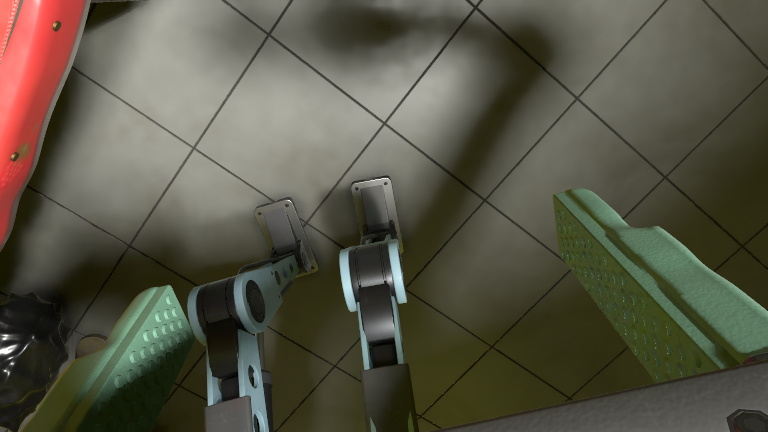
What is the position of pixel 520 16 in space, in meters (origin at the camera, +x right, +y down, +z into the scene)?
(0.277, -0.405, 1.061)

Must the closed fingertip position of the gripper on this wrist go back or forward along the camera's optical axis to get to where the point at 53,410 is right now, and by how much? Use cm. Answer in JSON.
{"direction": "back", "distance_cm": 4.5}

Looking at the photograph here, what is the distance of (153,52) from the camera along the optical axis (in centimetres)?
106.2

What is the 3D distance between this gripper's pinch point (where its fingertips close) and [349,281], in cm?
59.3

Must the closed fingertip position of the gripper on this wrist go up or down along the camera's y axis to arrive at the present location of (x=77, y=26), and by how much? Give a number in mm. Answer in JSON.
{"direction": "up", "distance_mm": 166}

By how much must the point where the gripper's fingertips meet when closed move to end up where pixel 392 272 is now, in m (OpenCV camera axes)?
(0.017, 0.064, 0.584)

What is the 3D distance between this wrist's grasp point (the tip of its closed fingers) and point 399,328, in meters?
0.59

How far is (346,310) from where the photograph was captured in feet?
4.34

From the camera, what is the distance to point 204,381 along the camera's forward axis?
1395 millimetres

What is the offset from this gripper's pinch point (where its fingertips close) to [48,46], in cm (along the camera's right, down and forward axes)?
(-24.6, -14.3, 24.0)

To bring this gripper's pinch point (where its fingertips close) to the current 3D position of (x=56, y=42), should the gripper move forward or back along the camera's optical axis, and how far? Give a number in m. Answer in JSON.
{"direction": "forward", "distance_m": 0.247}

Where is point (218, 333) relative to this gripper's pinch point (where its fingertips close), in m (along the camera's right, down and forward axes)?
(-0.231, 0.152, 0.593)

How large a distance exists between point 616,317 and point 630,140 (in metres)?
1.19

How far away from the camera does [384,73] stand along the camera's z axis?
1096 millimetres

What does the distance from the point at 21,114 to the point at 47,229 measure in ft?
3.11

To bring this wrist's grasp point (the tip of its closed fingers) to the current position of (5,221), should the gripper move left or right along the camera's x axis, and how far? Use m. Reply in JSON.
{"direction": "left", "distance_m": 0.339}

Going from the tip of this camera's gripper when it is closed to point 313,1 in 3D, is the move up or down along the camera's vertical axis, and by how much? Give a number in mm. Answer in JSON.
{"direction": "up", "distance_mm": 441}

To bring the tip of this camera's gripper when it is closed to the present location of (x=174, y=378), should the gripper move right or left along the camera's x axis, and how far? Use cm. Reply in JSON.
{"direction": "left", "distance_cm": 5.1}

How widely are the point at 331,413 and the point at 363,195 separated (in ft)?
2.19

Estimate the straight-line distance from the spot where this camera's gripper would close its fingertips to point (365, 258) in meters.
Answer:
0.60
